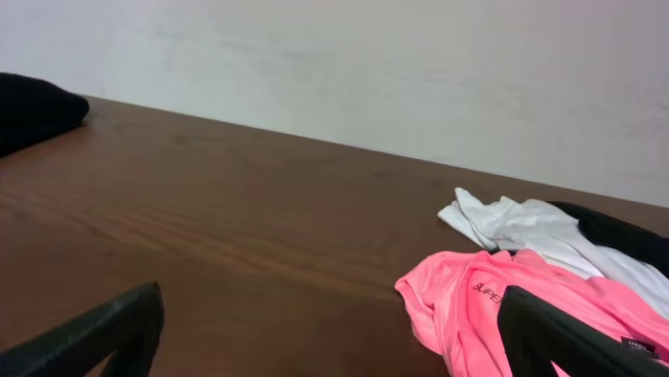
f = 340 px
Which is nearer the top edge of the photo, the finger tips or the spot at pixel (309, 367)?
the finger tips
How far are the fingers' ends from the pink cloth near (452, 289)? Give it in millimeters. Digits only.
229
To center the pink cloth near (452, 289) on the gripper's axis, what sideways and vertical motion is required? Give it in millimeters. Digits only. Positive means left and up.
(-103, -130)
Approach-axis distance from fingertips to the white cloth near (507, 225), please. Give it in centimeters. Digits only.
28.9
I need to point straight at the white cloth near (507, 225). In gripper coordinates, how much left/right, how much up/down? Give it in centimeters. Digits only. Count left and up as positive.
(-21.5, -14.5)
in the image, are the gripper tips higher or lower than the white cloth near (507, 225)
lower
